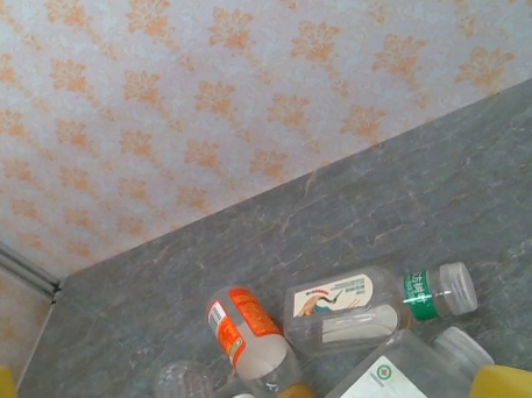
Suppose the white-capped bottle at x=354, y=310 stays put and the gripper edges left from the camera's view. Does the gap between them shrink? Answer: no
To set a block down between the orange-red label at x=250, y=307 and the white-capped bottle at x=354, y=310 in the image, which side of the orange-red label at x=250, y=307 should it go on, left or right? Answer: right
